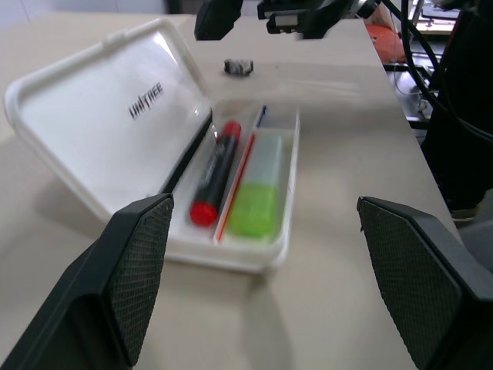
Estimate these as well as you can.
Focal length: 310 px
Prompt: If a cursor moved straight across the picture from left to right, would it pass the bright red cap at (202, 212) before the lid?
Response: no

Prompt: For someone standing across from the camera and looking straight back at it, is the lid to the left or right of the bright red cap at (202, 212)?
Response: right

